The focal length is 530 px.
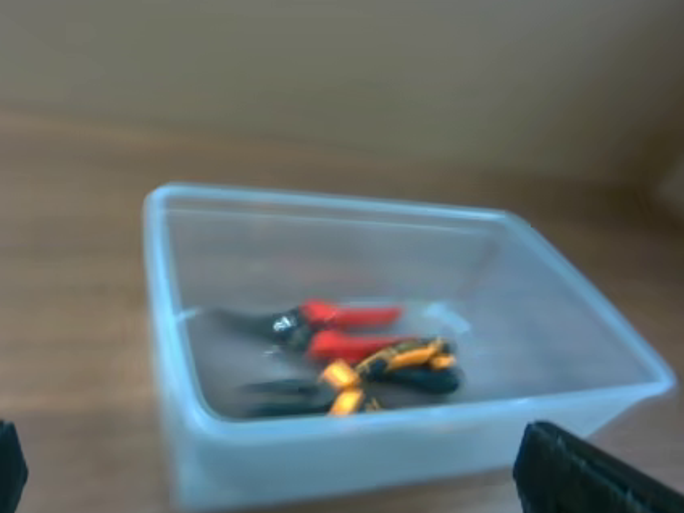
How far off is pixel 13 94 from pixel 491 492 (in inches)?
22.53

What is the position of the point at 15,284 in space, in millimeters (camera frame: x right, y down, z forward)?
(-230, 20, 342)

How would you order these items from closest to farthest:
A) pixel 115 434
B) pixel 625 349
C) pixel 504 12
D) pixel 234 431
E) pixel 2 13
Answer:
1. pixel 234 431
2. pixel 115 434
3. pixel 625 349
4. pixel 2 13
5. pixel 504 12

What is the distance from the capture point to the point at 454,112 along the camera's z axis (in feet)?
2.445

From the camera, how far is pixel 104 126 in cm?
55.5

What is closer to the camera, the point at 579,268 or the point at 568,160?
the point at 579,268

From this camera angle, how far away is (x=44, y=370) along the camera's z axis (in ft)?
0.982

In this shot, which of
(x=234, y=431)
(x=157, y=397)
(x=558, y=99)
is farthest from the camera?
(x=558, y=99)

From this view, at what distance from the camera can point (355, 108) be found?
2.245ft

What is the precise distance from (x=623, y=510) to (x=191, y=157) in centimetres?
55.2

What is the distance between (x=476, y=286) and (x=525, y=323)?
0.190 ft

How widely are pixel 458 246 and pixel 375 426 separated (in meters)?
0.252

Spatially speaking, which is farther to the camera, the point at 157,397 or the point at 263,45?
the point at 263,45

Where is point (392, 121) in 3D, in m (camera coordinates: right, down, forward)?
(0.066, -0.181, 0.720)

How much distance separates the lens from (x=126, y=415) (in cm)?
29.8

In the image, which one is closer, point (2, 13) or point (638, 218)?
point (2, 13)

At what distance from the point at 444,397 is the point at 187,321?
0.199 meters

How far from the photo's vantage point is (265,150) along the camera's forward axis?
2.104 ft

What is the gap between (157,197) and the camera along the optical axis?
0.315 m

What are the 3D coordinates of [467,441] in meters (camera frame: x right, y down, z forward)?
(0.067, 0.101, 0.297)

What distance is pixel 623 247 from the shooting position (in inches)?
30.38

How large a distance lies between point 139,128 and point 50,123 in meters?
0.095

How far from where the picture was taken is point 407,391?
15.19 inches
